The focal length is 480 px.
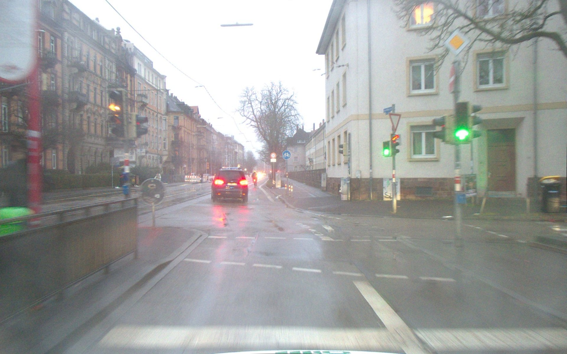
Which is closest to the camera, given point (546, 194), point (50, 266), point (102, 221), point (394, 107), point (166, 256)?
point (50, 266)

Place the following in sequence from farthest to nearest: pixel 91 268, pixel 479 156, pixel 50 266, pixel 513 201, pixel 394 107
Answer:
pixel 394 107 → pixel 479 156 → pixel 513 201 → pixel 91 268 → pixel 50 266

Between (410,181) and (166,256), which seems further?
(410,181)

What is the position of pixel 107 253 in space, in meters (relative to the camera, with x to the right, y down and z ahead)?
(-2.48, 1.04, 6.54)

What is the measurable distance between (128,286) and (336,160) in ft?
82.0

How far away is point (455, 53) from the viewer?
1035 centimetres

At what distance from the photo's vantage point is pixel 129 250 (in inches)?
298

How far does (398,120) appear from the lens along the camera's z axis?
18.9 meters

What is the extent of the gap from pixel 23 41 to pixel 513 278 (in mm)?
7060

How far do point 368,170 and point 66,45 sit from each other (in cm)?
1977

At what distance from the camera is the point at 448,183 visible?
2236 centimetres

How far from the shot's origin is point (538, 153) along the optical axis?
20710 millimetres

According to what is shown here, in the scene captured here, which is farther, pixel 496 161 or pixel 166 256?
pixel 496 161

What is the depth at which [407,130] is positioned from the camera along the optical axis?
75.7 ft

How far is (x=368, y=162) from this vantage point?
2370cm

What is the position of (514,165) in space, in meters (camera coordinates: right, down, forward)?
(10.39, -0.40, 21.90)

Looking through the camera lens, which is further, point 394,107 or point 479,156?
point 394,107

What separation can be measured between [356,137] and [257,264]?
16.4 meters

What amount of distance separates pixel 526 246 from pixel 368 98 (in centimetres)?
1440

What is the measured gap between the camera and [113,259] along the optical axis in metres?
6.73

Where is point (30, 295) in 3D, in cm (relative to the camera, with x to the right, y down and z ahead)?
(-242, 109, 448)

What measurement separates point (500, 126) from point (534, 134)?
1.59 m

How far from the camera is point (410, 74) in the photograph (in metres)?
23.1
